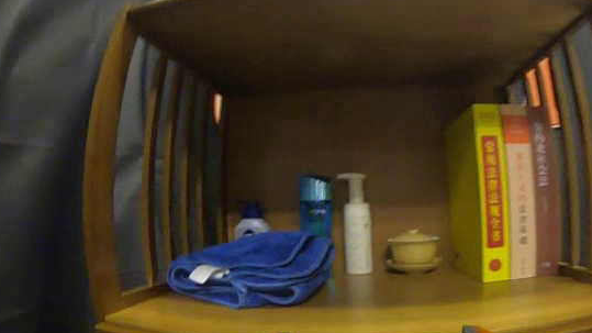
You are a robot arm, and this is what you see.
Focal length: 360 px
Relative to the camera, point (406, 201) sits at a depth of 63.9 cm.
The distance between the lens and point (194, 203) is 61.9 cm.
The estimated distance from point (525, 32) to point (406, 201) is 40.0 cm.
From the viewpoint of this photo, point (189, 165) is 61.4 cm away.
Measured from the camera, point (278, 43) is 52.4 cm away.
